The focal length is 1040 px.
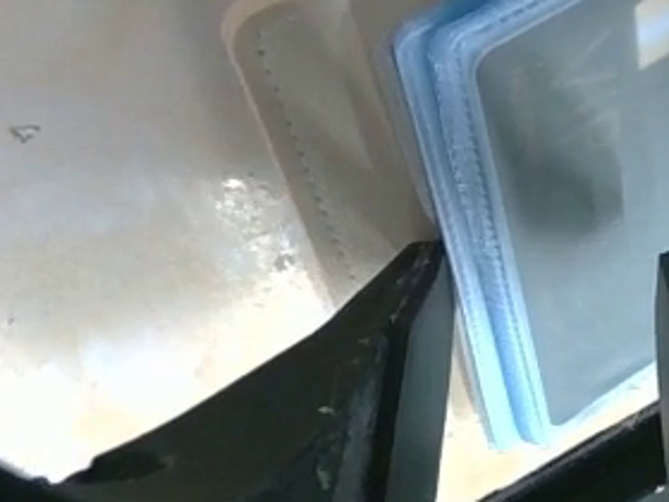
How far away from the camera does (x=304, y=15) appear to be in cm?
12.6

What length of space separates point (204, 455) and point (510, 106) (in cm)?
7.3

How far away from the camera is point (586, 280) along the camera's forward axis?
6.50 inches

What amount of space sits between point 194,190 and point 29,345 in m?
0.031

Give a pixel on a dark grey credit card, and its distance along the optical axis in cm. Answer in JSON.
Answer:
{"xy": [663, 144], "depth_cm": 15.2}

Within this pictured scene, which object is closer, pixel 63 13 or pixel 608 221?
pixel 63 13

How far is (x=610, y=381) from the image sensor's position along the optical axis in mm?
184

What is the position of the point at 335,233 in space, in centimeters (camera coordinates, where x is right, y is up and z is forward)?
(0.1, 0.3, 15.4)

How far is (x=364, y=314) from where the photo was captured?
0.383 feet

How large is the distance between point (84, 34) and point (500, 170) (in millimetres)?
57

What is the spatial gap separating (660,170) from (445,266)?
1.58 inches

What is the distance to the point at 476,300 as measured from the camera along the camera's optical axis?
0.519ft

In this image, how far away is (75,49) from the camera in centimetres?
12.0

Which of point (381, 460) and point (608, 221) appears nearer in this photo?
point (381, 460)

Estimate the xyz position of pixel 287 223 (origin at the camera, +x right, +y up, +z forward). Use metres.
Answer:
(-0.006, 0.004, 0.150)

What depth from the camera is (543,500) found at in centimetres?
24.8

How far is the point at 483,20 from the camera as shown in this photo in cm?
12.6

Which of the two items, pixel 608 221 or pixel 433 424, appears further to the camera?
pixel 608 221
